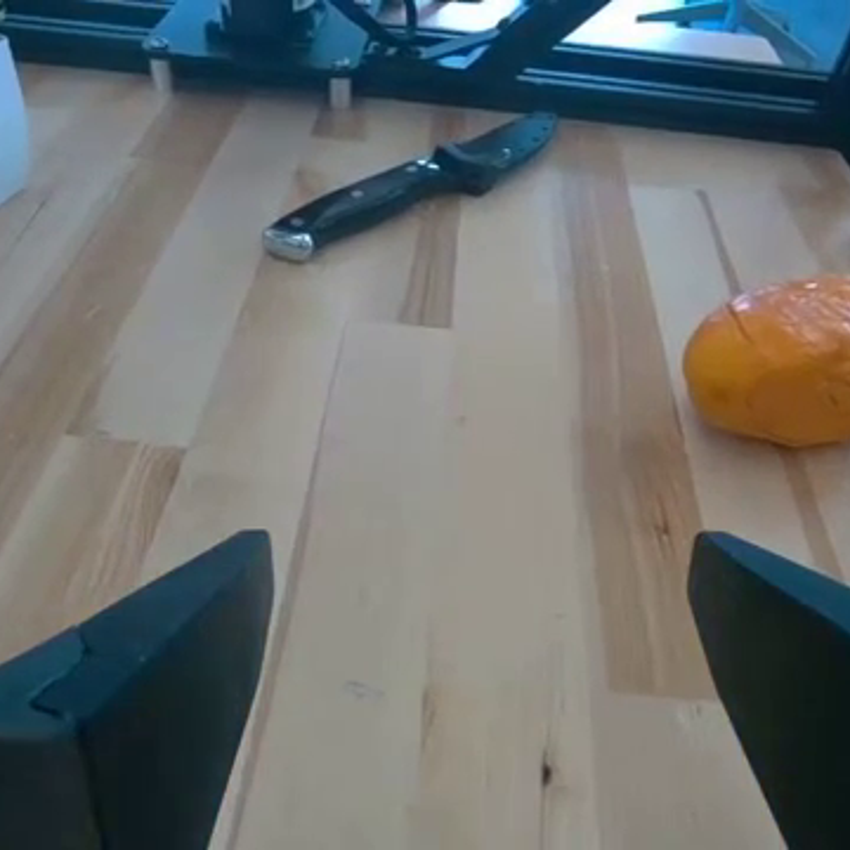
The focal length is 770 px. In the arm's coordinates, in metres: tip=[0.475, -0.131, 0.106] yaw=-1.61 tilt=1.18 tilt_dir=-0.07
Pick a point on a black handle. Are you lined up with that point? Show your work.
Black handle: at (376, 199)
Spot straight below the gripper: (433, 847)
Offset right in the picture ≈ -0.030 m
Offset up in the picture ≈ 0.277 m
Picture right, in the arm's axes = (cos(yaw), sin(yaw)) = (cos(-1.61), sin(-1.61)) = (-0.039, -0.999)
Picture up, in the arm's axes = (-sin(yaw), cos(yaw)) = (0.999, -0.039)
Move = offset right × picture right + offset up × picture up = -0.030 × (-0.039, -0.999) + 0.277 × (0.999, -0.039) = (0.278, 0.019) m
Target = tip + move = (0.475, -0.131) + (0.278, 0.019) = (0.753, -0.112) m
Distance to move = √(0.278² + 0.019²) = 0.279 m
Lined up (within 0.02 m)? 0.279 ≥ 0.02, so no
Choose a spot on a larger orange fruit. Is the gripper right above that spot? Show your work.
Larger orange fruit: at (806, 357)
Spot straight below the gripper: (433, 847)
Offset right in the picture ≈ 0.119 m
Offset up in the picture ≈ 0.135 m
Picture right, in the arm's axes = (cos(yaw), sin(yaw)) = (cos(-1.61), sin(-1.61)) = (-0.039, -0.999)
Picture up, in the arm's axes = (-sin(yaw), cos(yaw)) = (0.999, -0.039)
Move = offset right × picture right + offset up × picture up = 0.119 × (-0.039, -0.999) + 0.135 × (0.999, -0.039) = (0.130, -0.124) m
Target = tip + move = (0.475, -0.131) + (0.130, -0.124) = (0.605, -0.255) m
Distance to move = √(0.130² + (-0.124)²) = 0.180 m
Lined up (within 0.02 m)? 0.180 ≥ 0.02, so no
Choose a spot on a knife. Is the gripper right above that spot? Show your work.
Knife: at (463, 166)
Spot straight below the gripper: (433, 847)
Offset right in the picture ≈ 0.013 m
Offset up in the picture ≈ 0.312 m
Picture right, in the arm's axes = (cos(yaw), sin(yaw)) = (cos(-1.61), sin(-1.61)) = (-0.039, -0.999)
Picture up, in the arm's axes = (-sin(yaw), cos(yaw)) = (0.999, -0.039)
Move = offset right × picture right + offset up × picture up = 0.013 × (-0.039, -0.999) + 0.312 × (0.999, -0.039) = (0.311, -0.025) m
Target = tip + move = (0.475, -0.131) + (0.311, -0.025) = (0.786, -0.156) m
Distance to move = √(0.311² + (-0.025)²) = 0.312 m
Lined up (within 0.02 m)? 0.312 ≥ 0.02, so no
